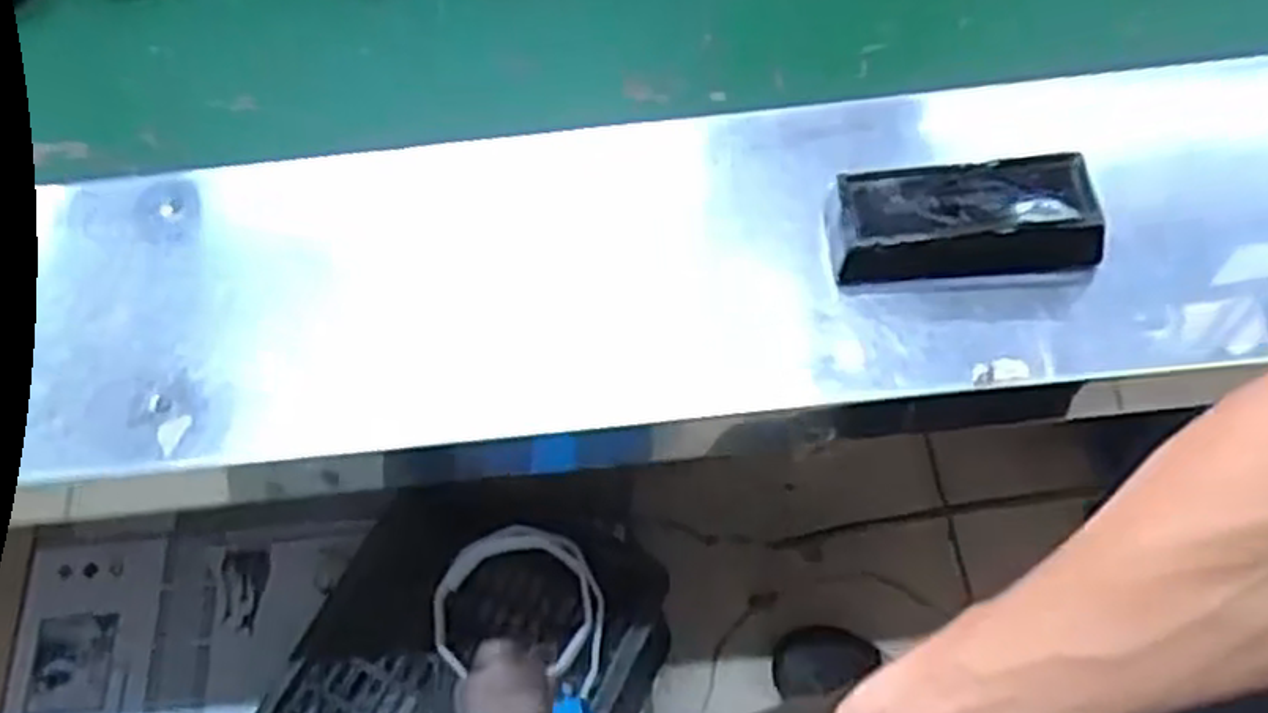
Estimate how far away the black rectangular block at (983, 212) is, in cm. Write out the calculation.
Edge pixels: (827, 238), (1102, 212)
True size ≈ 17.3 cm
Apparent size = √((1102 - 827)² + (238 - 212)²) = 276 px
Focal length ≈ 1050 px
Depth = focal length · true size / apparent size = 1050 · 17.3 / 276 = 65.8 cm
